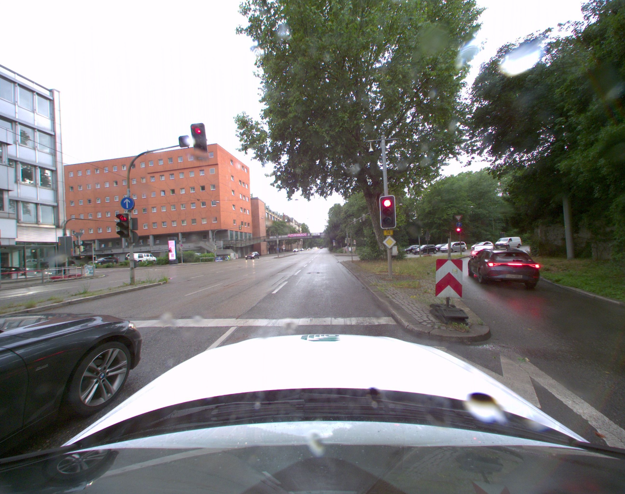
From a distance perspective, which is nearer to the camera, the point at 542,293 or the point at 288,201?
the point at 542,293

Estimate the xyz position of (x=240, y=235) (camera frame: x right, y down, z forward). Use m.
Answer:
(-21.46, -2.87, 65.56)

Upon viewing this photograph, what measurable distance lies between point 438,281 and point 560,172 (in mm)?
7606

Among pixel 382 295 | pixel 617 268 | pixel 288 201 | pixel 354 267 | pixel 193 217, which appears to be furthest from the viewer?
pixel 193 217

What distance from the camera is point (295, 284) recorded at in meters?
10.0

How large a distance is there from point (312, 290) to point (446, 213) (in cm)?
5391

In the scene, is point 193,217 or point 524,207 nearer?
point 524,207

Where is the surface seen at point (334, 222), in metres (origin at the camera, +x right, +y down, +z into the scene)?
(4.74, -6.17, 64.62)

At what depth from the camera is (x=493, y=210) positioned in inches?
2167

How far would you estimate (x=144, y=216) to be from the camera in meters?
59.8

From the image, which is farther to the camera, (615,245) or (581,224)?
(581,224)

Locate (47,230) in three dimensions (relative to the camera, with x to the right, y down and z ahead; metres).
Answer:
(-25.50, -1.42, 22.14)

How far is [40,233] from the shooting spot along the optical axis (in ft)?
71.1

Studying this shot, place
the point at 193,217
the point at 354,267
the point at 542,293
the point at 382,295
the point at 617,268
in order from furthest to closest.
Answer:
1. the point at 193,217
2. the point at 354,267
3. the point at 617,268
4. the point at 542,293
5. the point at 382,295

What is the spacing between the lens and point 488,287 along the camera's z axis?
8637 mm

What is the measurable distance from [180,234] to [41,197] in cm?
3703

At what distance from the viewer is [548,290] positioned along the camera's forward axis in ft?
27.2

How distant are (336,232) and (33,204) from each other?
170 ft

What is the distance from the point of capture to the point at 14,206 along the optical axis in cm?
2088

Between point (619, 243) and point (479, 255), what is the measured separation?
5.08m

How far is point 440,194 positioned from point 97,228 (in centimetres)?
8857

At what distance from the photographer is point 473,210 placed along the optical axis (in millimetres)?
61043

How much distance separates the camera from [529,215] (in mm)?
19768
